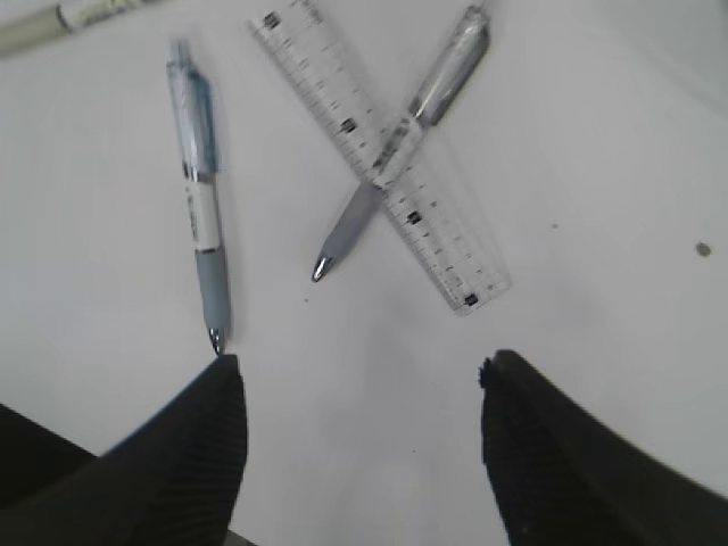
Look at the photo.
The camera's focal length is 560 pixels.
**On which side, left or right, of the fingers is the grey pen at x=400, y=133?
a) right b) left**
a) right

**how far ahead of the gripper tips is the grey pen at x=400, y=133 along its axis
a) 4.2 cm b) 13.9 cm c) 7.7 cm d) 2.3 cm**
b) 13.9 cm

